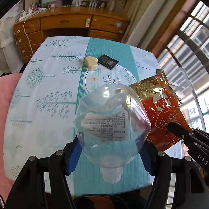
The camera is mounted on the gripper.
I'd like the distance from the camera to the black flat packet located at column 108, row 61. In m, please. 0.367 meters
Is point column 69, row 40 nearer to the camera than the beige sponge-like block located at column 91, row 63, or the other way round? The beige sponge-like block located at column 91, row 63
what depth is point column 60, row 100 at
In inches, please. 10.5 inches
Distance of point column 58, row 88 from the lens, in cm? 28.2 centimeters
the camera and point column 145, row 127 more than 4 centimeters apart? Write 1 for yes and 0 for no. 1
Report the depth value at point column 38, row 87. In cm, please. 26.6 centimeters
